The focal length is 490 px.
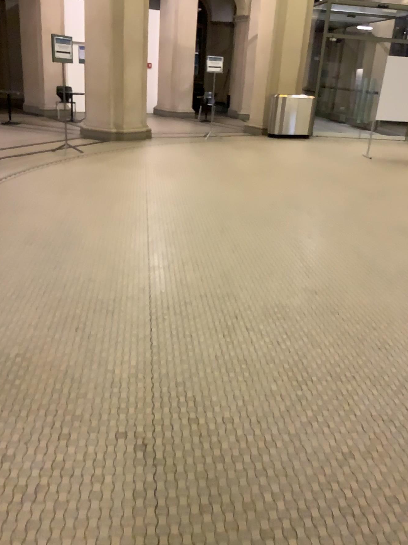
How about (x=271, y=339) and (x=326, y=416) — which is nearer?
(x=326, y=416)

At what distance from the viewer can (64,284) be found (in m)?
3.48

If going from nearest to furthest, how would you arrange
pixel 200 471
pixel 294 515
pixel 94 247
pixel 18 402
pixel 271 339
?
pixel 294 515, pixel 200 471, pixel 18 402, pixel 271 339, pixel 94 247

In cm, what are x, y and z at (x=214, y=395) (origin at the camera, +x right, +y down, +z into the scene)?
(5, 59, 240)

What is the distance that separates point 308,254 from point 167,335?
6.21ft

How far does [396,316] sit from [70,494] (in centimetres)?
241

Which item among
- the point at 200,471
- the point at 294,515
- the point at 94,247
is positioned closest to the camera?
the point at 294,515

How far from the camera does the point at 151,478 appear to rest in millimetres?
1884

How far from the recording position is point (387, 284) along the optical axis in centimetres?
386

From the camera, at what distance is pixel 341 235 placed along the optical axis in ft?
16.0

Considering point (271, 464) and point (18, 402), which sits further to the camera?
point (18, 402)

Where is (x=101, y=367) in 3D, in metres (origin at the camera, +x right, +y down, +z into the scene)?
(-0.53, 0.49, 2.56)

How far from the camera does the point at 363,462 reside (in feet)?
6.72

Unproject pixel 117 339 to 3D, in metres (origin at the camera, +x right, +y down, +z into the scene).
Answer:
(-0.50, 0.39, 2.83)

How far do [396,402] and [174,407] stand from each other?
1091 mm

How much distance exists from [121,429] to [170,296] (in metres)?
1.40

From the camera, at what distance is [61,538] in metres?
1.62

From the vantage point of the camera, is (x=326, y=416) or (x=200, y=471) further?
(x=326, y=416)

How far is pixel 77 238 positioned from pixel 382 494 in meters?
3.26

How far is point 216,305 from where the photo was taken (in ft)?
10.9

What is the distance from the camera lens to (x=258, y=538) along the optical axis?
168 cm

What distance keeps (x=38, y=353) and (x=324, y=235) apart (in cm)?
313

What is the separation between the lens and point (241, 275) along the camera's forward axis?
12.6 ft
